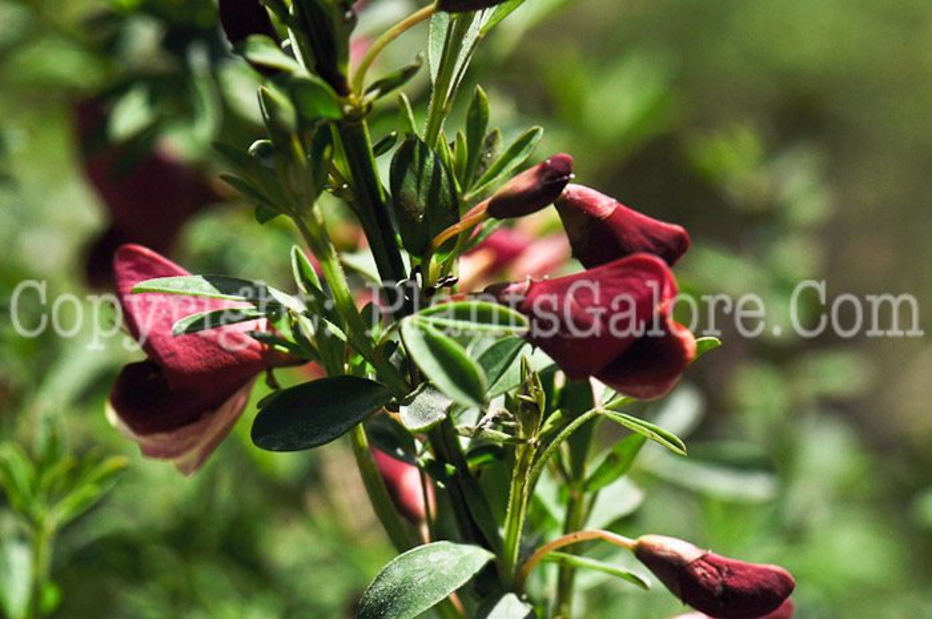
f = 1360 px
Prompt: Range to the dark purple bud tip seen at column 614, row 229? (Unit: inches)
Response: 4.7 inches

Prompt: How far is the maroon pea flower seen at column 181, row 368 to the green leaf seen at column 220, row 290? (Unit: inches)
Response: 0.5 inches

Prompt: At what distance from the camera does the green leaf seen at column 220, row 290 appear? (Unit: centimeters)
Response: 11.5 centimeters

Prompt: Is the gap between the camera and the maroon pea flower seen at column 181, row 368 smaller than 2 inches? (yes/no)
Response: no

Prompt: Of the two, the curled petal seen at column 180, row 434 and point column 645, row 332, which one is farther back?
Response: the curled petal seen at column 180, row 434

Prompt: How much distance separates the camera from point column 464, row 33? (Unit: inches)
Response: 4.7 inches

